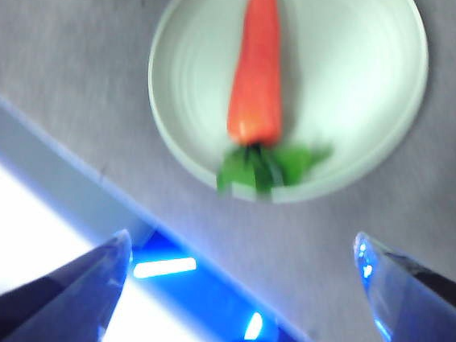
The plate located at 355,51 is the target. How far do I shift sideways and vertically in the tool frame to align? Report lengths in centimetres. It's 8.3cm right and 5.9cm up.
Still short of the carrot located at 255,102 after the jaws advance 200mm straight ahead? Nope
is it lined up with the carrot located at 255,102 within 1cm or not Nope
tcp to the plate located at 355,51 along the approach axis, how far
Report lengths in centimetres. 17.1cm.
